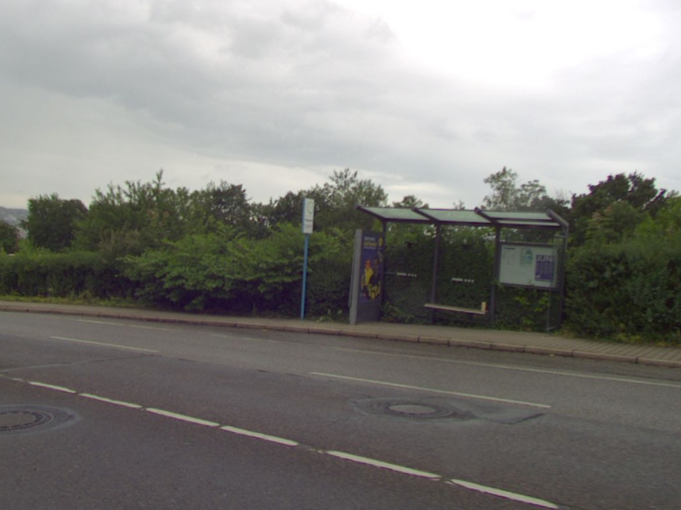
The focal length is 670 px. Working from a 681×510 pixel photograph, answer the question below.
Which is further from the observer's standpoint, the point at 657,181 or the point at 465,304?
the point at 657,181

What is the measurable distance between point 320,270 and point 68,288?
9.93 meters

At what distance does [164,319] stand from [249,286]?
3.32 meters

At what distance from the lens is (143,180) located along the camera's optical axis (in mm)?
27985

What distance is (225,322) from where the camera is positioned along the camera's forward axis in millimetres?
16400

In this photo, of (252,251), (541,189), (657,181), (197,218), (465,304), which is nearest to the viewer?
(465,304)

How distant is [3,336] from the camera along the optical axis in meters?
10.1

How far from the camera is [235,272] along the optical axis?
18.4m

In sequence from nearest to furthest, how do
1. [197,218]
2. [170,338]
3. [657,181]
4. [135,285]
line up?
[170,338], [135,285], [197,218], [657,181]

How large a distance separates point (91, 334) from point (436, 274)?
365 inches

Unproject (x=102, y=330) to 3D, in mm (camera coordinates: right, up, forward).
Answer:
(-4595, -1414, 12480)

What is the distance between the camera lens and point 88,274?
22319 mm

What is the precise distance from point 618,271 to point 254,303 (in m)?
9.46

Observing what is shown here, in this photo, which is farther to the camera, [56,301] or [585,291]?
[56,301]

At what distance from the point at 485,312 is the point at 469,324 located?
0.71 meters

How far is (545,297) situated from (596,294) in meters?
1.09

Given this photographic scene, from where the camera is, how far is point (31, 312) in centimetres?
1632

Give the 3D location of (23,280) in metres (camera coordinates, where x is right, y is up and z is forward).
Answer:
(-11.76, -0.92, 23.58)

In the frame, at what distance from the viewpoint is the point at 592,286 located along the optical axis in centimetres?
1576

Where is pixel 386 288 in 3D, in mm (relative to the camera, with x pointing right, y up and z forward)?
(1200, -878, 18635)

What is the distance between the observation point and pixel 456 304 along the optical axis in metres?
16.8

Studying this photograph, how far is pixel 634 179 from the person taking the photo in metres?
73.5

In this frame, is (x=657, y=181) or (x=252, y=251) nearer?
(x=252, y=251)
